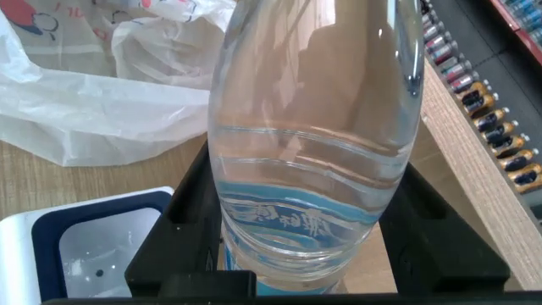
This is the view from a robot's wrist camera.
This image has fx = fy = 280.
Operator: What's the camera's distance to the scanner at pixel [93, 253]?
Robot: 18.3 cm
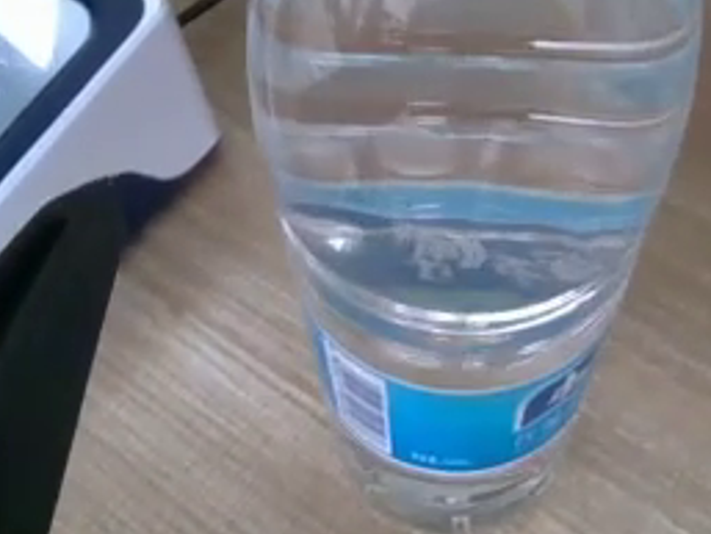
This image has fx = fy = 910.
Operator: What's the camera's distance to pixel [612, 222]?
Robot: 12.1 cm
